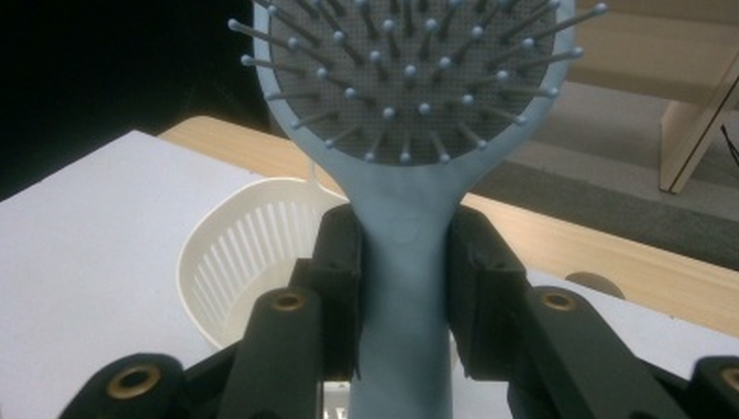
- depth to the pale-blue hairbrush seen at column 403, row 173 (centimeters): 9
- depth at the point at column 324, row 96 (centimeters): 9
- the point at column 577, row 255 camera depth (centimeters): 38
- the point at column 96, row 86 z-depth (centimeters): 100
- sensor-to-point at column 249, row 255 distance (centimeters): 28
- the point at column 724, row 14 distance to camera (centimeters): 111
